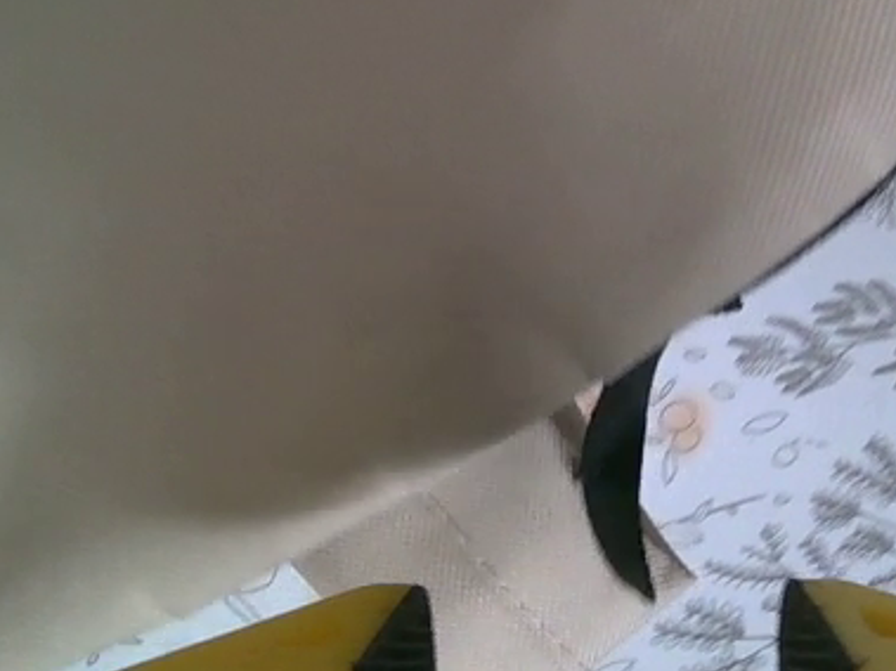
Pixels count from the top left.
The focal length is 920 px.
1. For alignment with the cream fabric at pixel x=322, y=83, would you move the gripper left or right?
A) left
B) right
A) left
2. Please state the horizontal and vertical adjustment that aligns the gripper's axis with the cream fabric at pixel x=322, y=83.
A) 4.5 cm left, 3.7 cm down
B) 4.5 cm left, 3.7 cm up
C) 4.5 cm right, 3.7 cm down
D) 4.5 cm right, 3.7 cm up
B) 4.5 cm left, 3.7 cm up
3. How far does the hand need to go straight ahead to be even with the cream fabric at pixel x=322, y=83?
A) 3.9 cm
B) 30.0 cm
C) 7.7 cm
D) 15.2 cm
C) 7.7 cm
